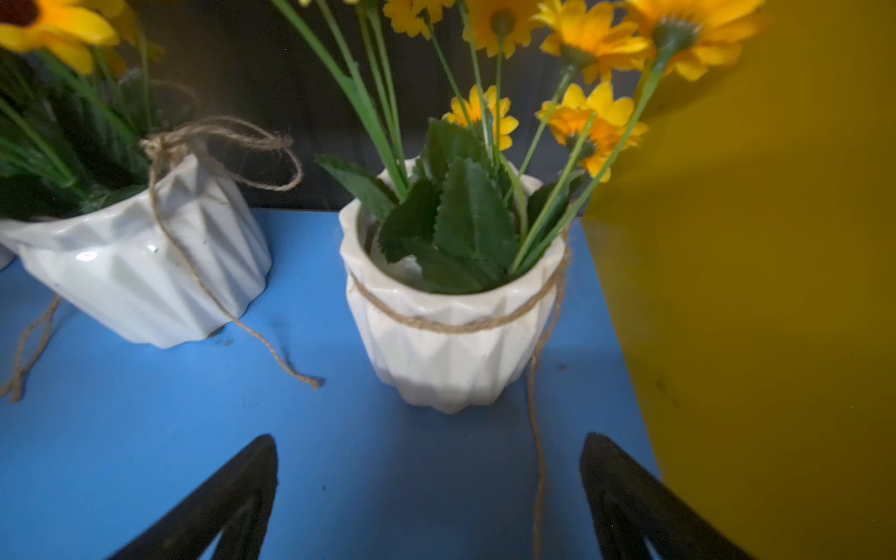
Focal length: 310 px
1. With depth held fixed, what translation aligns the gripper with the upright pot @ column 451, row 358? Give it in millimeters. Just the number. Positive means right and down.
+5, -9
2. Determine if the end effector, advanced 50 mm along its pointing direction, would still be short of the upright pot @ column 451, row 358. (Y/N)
N.
